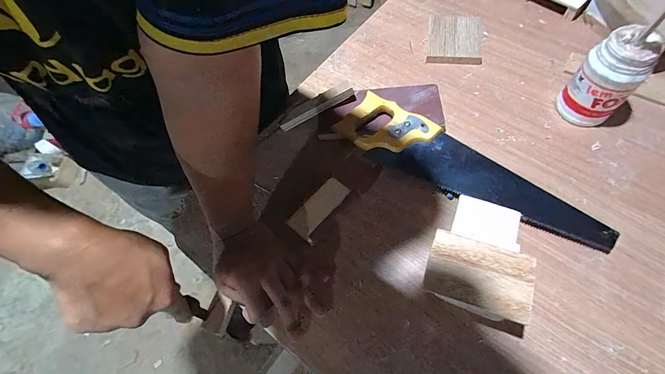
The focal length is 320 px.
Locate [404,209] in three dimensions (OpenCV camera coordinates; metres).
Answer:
(0.108, 0.034, 0.476)

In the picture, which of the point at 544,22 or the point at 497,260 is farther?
the point at 544,22

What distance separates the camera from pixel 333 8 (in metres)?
0.222

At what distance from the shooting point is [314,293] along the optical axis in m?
0.434

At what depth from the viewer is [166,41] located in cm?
21.8

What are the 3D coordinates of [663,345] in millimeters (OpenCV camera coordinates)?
(399, 190, 371)

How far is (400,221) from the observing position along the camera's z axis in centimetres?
47.1

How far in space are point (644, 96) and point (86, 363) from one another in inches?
65.54

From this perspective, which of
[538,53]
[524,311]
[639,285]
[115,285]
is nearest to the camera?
[115,285]

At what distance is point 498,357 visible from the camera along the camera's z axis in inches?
15.00

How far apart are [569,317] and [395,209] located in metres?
0.255

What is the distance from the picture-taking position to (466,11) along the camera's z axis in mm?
626

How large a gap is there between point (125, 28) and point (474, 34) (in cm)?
55.7

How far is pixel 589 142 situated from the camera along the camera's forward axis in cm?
48.6

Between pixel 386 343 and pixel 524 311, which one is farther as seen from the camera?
pixel 386 343

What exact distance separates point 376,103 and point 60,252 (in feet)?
1.397

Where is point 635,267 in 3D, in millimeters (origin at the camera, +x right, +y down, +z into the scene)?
(400, 106, 408)

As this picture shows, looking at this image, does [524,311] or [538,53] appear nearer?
[524,311]

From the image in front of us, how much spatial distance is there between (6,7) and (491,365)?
0.543 metres

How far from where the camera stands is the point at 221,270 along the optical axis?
406 millimetres

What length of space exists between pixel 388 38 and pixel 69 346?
1.438 metres

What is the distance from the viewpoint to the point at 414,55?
0.601m

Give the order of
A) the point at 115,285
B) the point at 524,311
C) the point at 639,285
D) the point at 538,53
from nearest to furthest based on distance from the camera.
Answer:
the point at 115,285, the point at 524,311, the point at 639,285, the point at 538,53
